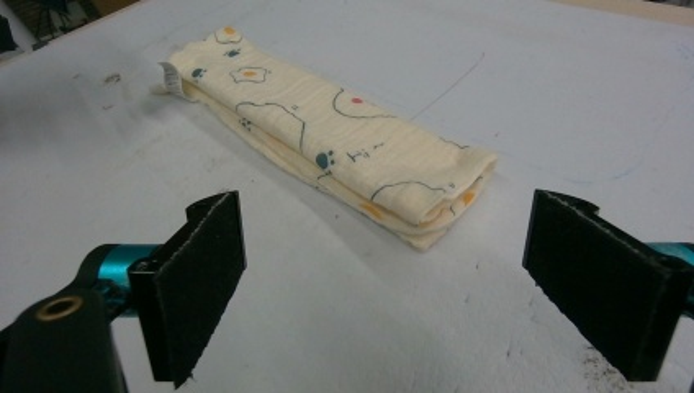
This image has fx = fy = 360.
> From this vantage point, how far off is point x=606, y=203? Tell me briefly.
18.9 centimetres or so.
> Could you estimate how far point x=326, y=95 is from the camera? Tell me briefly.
25.0 centimetres.
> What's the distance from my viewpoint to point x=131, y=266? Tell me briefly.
Its depth is about 6.5 centimetres.
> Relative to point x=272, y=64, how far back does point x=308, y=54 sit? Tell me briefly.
4.7 centimetres more distance.
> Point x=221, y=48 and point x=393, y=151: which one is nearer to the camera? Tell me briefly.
point x=393, y=151
